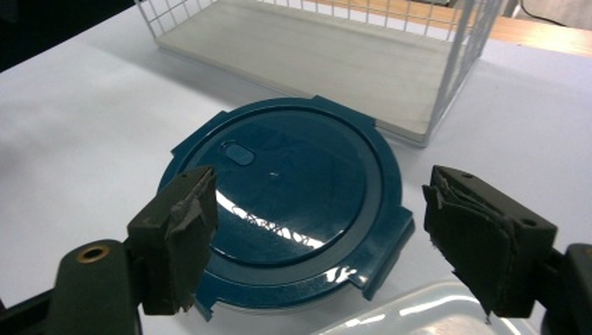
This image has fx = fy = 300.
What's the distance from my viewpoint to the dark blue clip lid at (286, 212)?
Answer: 16.8 cm
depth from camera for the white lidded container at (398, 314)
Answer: 19.4 cm
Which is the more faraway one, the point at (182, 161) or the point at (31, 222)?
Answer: the point at (31, 222)
